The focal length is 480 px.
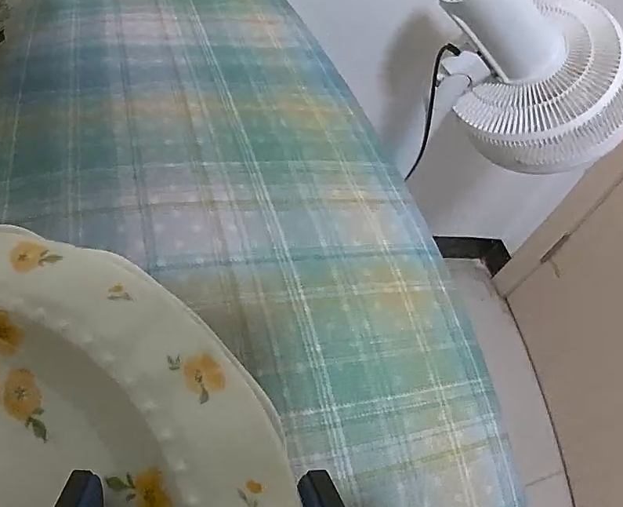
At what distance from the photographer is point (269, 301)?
0.193 meters

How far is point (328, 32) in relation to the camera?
2.154ft

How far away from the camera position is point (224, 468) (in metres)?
0.101

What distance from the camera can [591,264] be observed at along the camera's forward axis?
1.026 metres

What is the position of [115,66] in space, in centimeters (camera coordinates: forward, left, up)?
(26.8, 11.2, 12.1)

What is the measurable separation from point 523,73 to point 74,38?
1.609 ft

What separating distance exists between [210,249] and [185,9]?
0.240m

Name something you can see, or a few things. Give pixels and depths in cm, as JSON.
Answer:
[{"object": "white fan", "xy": [538, 67], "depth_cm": 51.7}]

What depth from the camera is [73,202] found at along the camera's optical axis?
196mm

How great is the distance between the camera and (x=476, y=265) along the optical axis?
134.6 centimetres

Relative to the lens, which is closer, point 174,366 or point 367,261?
point 174,366

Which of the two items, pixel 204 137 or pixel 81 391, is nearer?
pixel 81 391

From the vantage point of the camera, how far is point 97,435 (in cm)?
11.1

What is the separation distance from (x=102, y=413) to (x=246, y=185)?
0.465ft

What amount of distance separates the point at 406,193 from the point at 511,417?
1.020m

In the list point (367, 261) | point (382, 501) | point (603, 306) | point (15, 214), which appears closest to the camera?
point (382, 501)

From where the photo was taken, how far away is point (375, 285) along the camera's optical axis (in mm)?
216

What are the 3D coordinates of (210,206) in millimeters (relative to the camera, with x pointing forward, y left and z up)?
(216, 45, 22)
